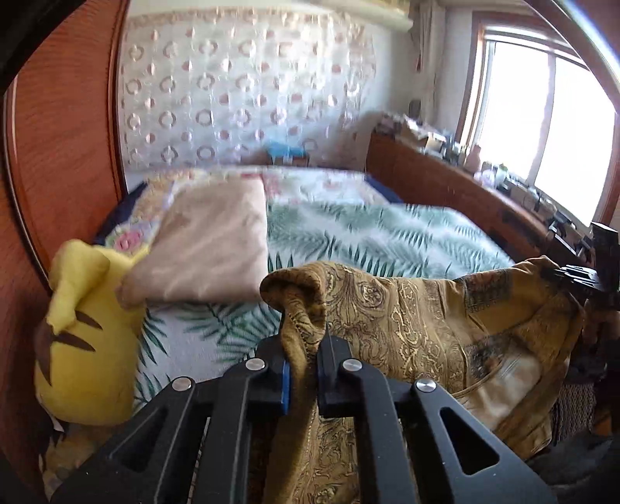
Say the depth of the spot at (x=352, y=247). The camera is 33.6 cm from the spot at (x=352, y=247).
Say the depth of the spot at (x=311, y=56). The camera is 139.5 cm from the spot at (x=311, y=56).
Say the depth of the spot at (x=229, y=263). The camera is 24.4 cm from the spot at (x=229, y=263).
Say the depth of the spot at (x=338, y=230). The camera is 36.6 cm from the spot at (x=338, y=230).
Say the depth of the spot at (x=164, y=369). The camera is 16.5 cm from the spot at (x=164, y=369).
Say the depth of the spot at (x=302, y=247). The camera is 32.0 cm from the spot at (x=302, y=247).
